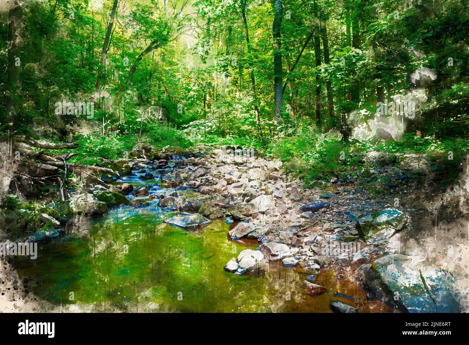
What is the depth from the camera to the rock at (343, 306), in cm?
282.8
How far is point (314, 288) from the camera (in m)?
3.234
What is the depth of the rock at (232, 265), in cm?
384.4
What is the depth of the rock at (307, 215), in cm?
532.0
